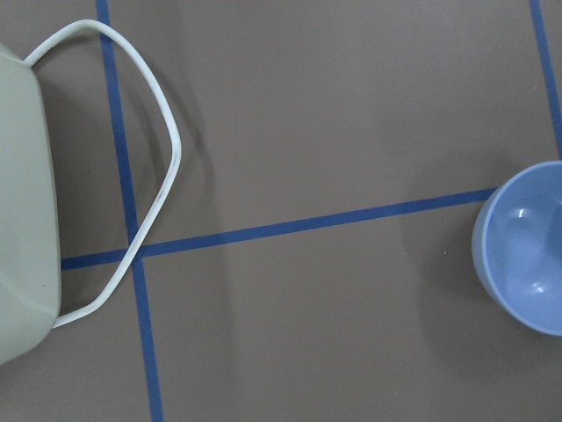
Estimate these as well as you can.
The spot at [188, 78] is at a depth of 14.4 in.
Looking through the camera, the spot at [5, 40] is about 14.0 in away.
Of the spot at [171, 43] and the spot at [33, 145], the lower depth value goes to the spot at [33, 145].
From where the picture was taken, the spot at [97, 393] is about 13.5 in away.
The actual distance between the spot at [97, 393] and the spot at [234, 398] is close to 4.6 in.
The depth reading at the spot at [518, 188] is 13.8 in.
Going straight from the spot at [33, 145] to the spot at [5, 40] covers 4.9 in.
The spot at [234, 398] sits 13.9 in from the camera.
